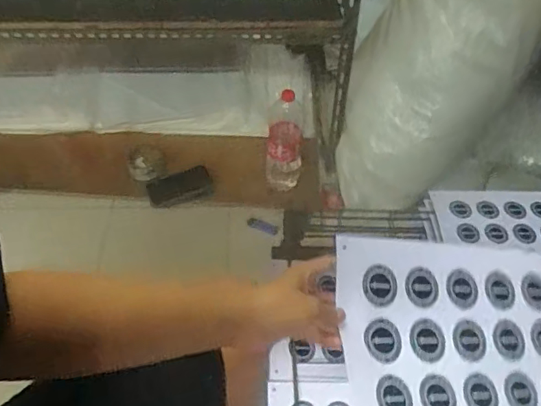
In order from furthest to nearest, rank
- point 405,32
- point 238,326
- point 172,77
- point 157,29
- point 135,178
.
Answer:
point 172,77 → point 135,178 → point 405,32 → point 157,29 → point 238,326

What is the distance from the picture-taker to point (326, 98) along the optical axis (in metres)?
1.599

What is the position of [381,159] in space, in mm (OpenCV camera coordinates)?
(293, -118, 1322)

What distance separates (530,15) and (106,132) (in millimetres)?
1123

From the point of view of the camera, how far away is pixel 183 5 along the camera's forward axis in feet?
3.732

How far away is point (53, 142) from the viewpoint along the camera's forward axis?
1.382 meters

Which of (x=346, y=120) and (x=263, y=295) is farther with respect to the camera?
(x=346, y=120)

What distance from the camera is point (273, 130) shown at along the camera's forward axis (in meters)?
1.246

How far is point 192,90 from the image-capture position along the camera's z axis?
1.471 m

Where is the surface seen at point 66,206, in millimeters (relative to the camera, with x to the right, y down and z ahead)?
(-528, 3, 1333)

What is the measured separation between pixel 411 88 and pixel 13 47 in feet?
3.930

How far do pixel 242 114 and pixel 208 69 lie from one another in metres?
0.178

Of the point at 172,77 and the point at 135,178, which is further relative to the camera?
the point at 172,77

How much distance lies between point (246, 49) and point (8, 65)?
733mm

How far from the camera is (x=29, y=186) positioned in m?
1.344

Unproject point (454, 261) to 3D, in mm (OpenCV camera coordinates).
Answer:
(217, 67, 600)

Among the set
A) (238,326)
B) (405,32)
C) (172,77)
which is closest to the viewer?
(238,326)

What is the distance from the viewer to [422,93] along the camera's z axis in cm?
120.1

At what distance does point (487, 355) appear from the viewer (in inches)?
22.80

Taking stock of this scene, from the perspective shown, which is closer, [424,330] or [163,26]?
[424,330]

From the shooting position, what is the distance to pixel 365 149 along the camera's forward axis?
1.327 metres

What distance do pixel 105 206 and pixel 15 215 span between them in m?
0.221

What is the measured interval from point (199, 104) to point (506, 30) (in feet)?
2.694
